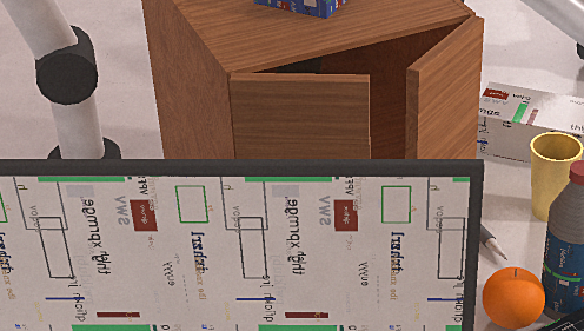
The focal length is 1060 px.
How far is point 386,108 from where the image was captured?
129.0cm

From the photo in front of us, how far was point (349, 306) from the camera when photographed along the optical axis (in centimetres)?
75.3

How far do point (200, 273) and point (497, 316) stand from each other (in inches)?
21.99

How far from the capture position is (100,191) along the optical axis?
708 millimetres

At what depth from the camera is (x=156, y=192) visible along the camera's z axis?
0.706 m

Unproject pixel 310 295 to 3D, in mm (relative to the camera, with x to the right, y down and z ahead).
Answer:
(13, 91, 749)

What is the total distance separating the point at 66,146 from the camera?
1.478 metres

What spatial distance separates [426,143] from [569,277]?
0.268 metres

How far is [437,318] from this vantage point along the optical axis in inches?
29.66

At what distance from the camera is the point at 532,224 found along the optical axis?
4.563ft

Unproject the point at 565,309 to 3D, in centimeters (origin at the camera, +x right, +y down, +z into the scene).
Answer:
(31.9, 16.8, 122.4)

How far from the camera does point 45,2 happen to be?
1358 mm

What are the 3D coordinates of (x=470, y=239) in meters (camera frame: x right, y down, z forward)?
(0.120, 0.050, 0.711)

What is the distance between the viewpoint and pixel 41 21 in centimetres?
136.3
